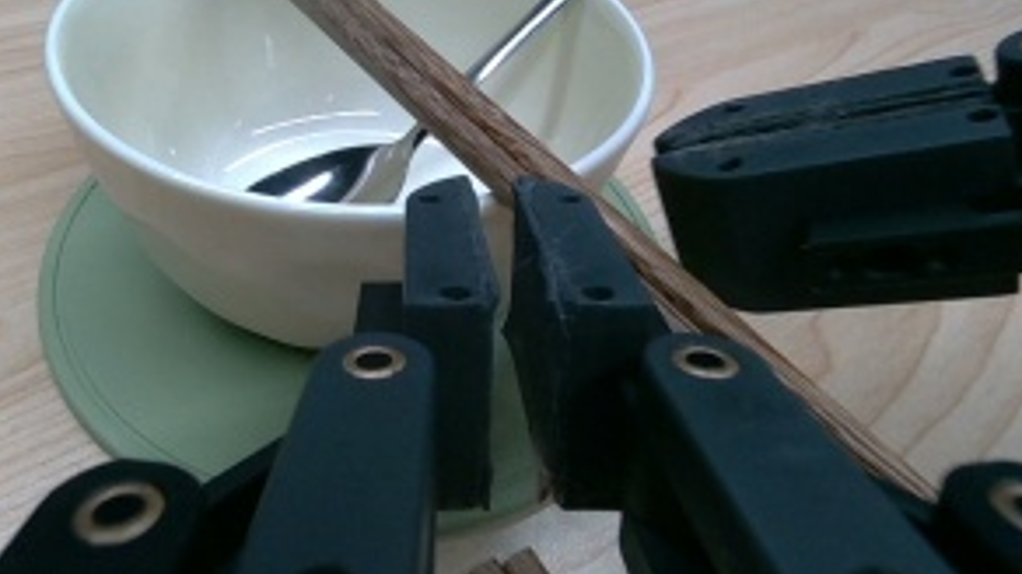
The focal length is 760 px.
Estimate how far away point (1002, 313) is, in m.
0.207
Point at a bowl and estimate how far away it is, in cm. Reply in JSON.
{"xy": [208, 89], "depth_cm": 19.8}
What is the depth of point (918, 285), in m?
0.097
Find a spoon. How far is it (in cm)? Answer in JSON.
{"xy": [351, 176], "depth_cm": 18.9}
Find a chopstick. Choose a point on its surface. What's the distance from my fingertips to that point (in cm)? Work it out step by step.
Where the fingertips would meet: at (481, 253), depth ~ 11.4 cm
Chopstick: at (502, 152), depth ~ 11.2 cm
Ahead = object depth - fingertip depth = 11.2 - 11.4 = -0.2 cm
Right of the fingertips ~ 0.3 cm
Down from the fingertips ~ -1.5 cm
Total distance = sqrt(ahead**2 + right**2 + down**2) = sqrt((-0.2)**2 + 0.3**2 + (-1.5)**2) = 1.5 cm
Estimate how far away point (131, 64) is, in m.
0.172
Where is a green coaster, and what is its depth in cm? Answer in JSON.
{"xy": [183, 386], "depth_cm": 16.5}
